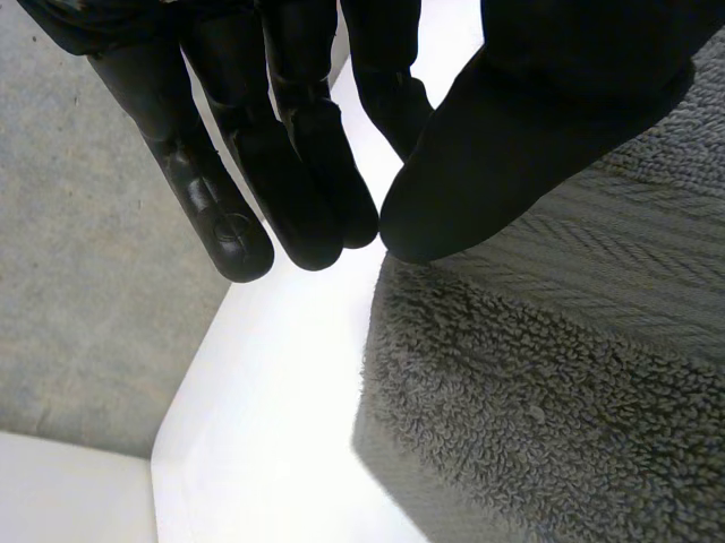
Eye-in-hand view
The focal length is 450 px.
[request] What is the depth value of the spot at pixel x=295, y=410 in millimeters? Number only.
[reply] 353
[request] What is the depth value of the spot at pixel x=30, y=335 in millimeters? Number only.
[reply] 535
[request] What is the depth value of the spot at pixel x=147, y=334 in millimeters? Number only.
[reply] 598
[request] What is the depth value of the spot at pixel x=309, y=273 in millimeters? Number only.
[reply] 436
